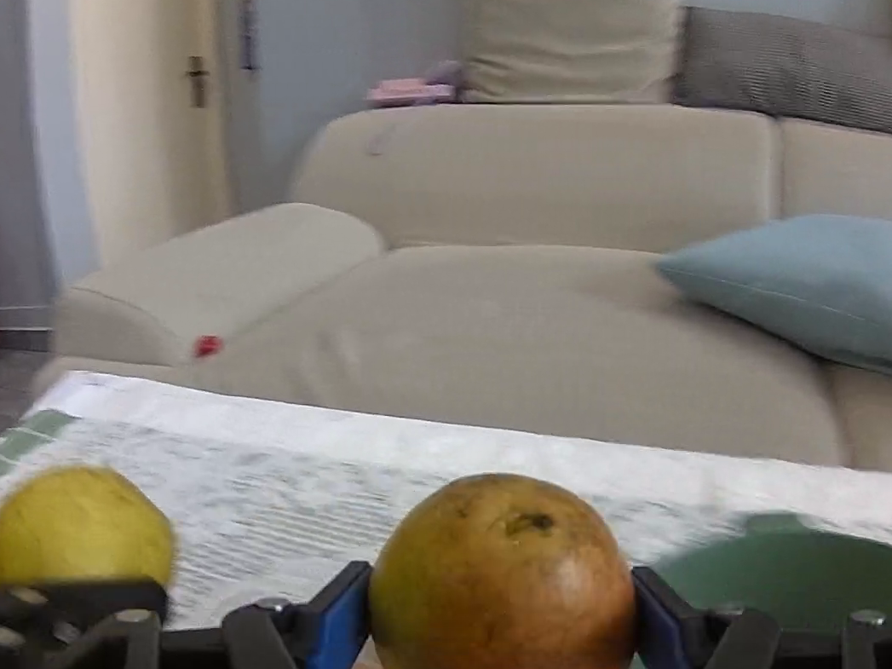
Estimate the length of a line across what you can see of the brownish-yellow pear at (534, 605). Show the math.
True size ≈ 5.0 cm
Opposite edges: (371, 605), (634, 605)
Size in the image = 634 - 371 = 263 px
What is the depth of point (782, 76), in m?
0.985
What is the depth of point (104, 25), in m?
1.761
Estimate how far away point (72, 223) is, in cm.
188.2
